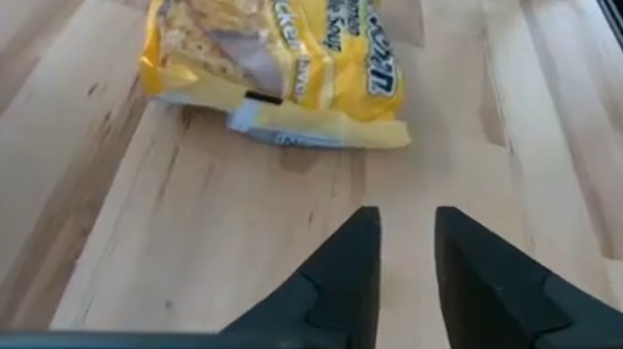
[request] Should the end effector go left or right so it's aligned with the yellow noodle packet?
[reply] left
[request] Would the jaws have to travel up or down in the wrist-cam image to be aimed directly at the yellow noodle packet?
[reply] up
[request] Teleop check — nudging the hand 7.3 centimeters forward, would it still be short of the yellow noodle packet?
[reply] yes
